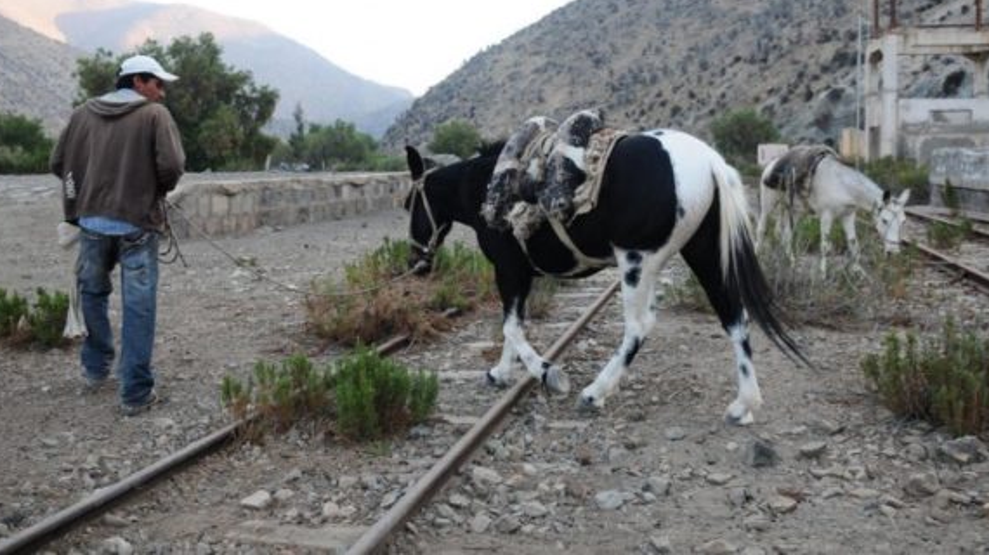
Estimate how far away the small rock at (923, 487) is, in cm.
448.4
